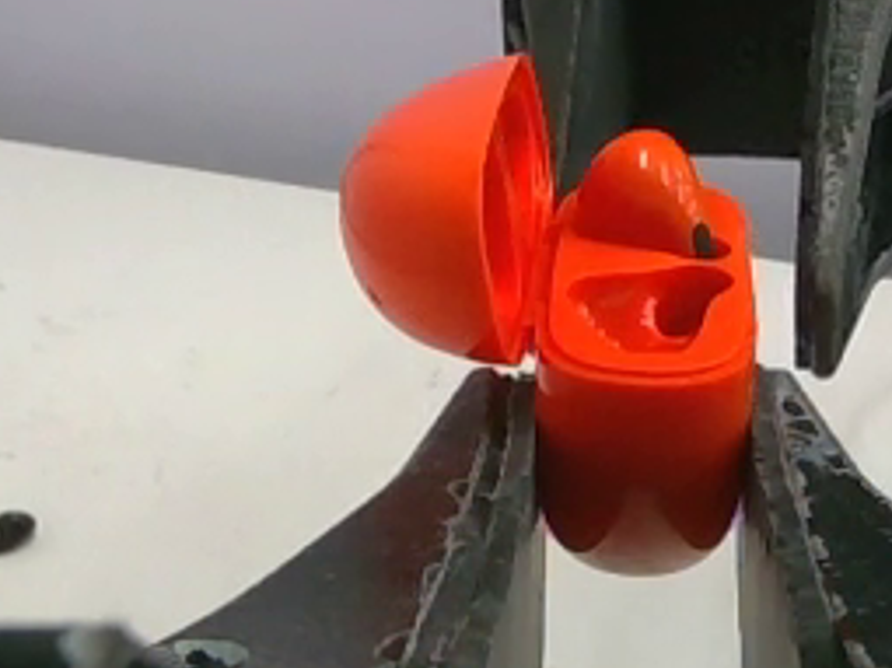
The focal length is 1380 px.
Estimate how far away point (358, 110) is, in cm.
84.7
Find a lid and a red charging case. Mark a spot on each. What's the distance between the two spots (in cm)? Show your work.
Lid: pixel (449, 187), depth ≈ 12.2 cm
Red charging case: pixel (627, 285), depth ≈ 13.2 cm
Gap in the image plane ≈ 1.8 cm
Depth gap = 13.2 - 12.2 = 1.0 cm
Total distance = √(gap in the image plane² + depth gap²) = √(1.8² + 1.0²) = 2.1 cm
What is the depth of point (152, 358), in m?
0.647
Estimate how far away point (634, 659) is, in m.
0.498
